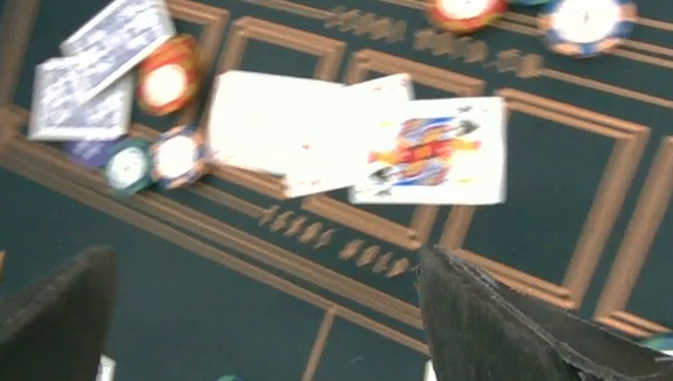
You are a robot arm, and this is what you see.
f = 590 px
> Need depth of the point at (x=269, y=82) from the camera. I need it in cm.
~40.5 cm
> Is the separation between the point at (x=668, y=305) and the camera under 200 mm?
Nope
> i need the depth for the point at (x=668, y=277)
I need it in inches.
~13.3 in
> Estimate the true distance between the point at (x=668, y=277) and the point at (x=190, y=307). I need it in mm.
~296 mm
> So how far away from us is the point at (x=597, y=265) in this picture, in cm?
~34.7 cm
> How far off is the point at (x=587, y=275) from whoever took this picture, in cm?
~34.9 cm
